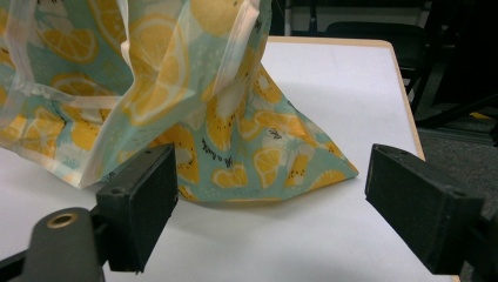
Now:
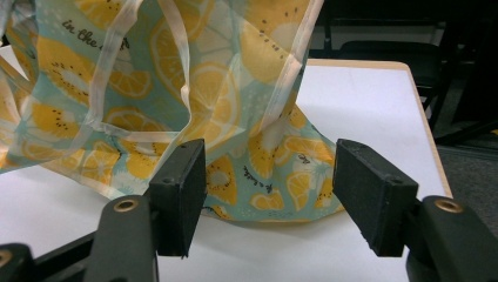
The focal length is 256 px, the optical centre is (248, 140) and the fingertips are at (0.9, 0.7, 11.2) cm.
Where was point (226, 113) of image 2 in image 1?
[173, 73]
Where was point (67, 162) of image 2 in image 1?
[7, 133]
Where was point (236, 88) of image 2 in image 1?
[184, 43]
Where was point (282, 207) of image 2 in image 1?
[246, 183]
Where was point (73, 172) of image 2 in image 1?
[14, 144]
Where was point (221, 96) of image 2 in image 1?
[168, 54]
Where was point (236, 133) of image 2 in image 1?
[186, 96]
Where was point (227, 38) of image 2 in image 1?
out of view
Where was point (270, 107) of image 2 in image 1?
[224, 65]
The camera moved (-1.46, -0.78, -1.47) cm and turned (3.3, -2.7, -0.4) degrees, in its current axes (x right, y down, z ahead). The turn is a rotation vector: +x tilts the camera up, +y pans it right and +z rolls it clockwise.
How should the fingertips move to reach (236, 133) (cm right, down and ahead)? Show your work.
In image 1: (186, 96)
Lens distortion: small
Without the rotation = (186, 96) rotated by (-3.3, 2.7, 0.4) degrees = (199, 111)
Parallax in x = 199 - 236 = -37 px
Pixels from centre = 199 - 248 = -49 px
Depth = (focal length × move right - pixels from centre × move ahead) / parallax = (256 × (-1.46) - (-49) × (-1.47)) / (-37) = (-373.76 - 72.03) / (-37) = -445.79 / (-37) = 12.0 cm
Right of the camera = (x - centre x) × depth / focal length = (236 - 248) × 12.0 / 256 = -0.6 cm
Down from the camera = (y - centre y) × depth / focal length = (133 - 140) × 12.0 / 256 = -0.3 cm
Offset = (right, down, depth) - fingertips = (-0.6, -0.3, 12.0) - (0.9, 0.7, 11.2) = (-1.5, -1.0, 0.8) cm
Between the fingers? maybe
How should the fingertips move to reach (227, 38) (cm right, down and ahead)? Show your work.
In image 1: out of view, so can't triangulate
Depth ≈ 10.5 cm
Right of the camera = (x - centre x) × depth / focal length = (227 - 248) × 10.5 / 256 = -0.9 cm
Down from the camera = (y - centre y) × depth / focal length = (38 - 140) × 10.5 / 256 = -4.2 cm
Offset = (right, down, depth) - fingertips = (-0.9, -4.2, 10.5) - (0.9, 0.7, 11.2) = (-1.8, -4.9, -0.7) cm
Between the fingers? no
